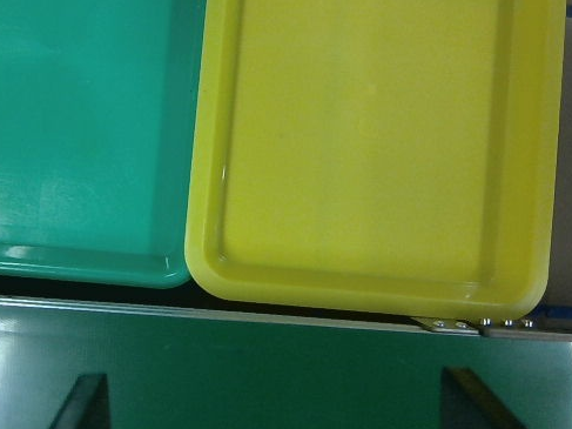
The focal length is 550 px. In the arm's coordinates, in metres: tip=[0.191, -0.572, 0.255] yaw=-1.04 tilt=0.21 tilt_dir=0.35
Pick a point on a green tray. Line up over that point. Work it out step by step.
Green tray: pixel (31, 98)
Spot straight below the gripper: (237, 300)
Offset right in the image ≈ -0.151 m
Offset up in the image ≈ 0.152 m
Image right, in the arm's axes = (cos(yaw), sin(yaw)) = (cos(-1.04), sin(-1.04)) = (0.506, -0.862)
Image up, in the arm's axes = (-sin(yaw), cos(yaw)) = (0.862, 0.506)
Move = offset right × image right + offset up × image up = -0.151 × (0.506, -0.862) + 0.152 × (0.862, 0.506) = (0.055, 0.207) m
New position = tip + move = (0.191, -0.572) + (0.055, 0.207) = (0.246, -0.365) m
Distance to move = √(0.055² + 0.207²) = 0.214 m
Lined up already (within 0.02 m)? 0.214 ≥ 0.02, so no
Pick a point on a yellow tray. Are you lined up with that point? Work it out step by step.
Yellow tray: pixel (375, 147)
Spot straight below the gripper: (237, 300)
Offset right in the image ≈ 0.110 m
Offset up in the image ≈ 0.110 m
Image right, in the arm's axes = (cos(yaw), sin(yaw)) = (cos(-1.04), sin(-1.04)) = (0.506, -0.862)
Image up, in the arm's axes = (-sin(yaw), cos(yaw)) = (0.862, 0.506)
Move = offset right × image right + offset up × image up = 0.110 × (0.506, -0.862) + 0.110 × (0.862, 0.506) = (0.150, -0.039) m
New position = tip + move = (0.191, -0.572) + (0.150, -0.039) = (0.341, -0.611) m
Distance to move = √(0.150² + (-0.039)²) = 0.155 m
Lined up (within 0.02 m)? 0.155 ≥ 0.02, so no
